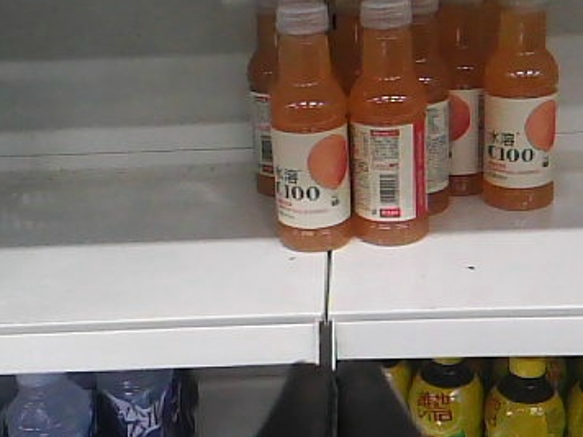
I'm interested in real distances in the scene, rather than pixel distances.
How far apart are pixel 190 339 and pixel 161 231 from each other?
178mm

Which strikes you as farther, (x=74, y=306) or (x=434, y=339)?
(x=74, y=306)

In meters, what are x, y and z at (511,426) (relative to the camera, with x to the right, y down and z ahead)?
(0.188, 0.178, 0.689)

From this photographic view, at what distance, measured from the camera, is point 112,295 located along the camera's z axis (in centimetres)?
64.1

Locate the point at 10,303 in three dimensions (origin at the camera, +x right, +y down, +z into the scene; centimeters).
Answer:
(-21.3, 6.5, 64.0)

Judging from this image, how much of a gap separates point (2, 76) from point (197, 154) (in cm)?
22.1

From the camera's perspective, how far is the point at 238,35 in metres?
0.865

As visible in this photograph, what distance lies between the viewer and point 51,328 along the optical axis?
1.971 ft

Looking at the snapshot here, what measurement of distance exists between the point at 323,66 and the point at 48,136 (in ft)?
1.320

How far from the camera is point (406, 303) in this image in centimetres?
59.6

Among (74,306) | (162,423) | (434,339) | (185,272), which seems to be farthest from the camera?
(162,423)

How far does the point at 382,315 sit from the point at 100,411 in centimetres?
34.3

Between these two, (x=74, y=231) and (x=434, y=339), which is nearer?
(x=434, y=339)

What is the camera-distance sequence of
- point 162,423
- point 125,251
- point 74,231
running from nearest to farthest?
point 125,251 → point 74,231 → point 162,423

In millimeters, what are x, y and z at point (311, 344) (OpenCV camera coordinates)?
(15, 92, 589)

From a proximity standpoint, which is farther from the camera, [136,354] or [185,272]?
[185,272]

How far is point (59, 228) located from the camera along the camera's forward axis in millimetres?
770

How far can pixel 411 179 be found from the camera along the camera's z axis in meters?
0.665

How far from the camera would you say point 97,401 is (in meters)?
0.790

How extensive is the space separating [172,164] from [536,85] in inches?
15.99

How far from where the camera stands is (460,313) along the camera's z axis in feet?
1.906

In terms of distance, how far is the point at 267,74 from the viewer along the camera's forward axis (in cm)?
75.4

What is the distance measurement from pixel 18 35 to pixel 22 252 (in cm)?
27.7
